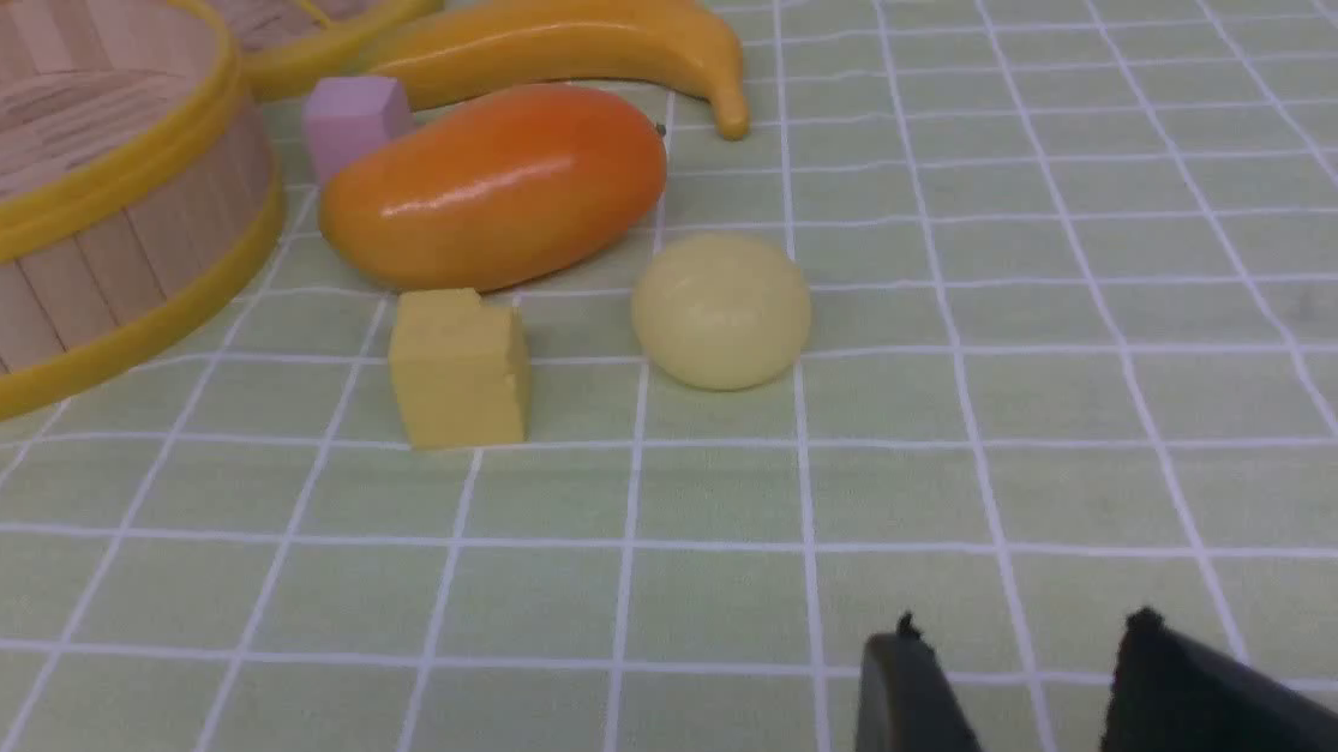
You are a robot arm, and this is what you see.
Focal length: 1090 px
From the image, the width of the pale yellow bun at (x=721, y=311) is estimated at 2.1 in.
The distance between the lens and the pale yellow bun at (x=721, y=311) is 12.7 in.
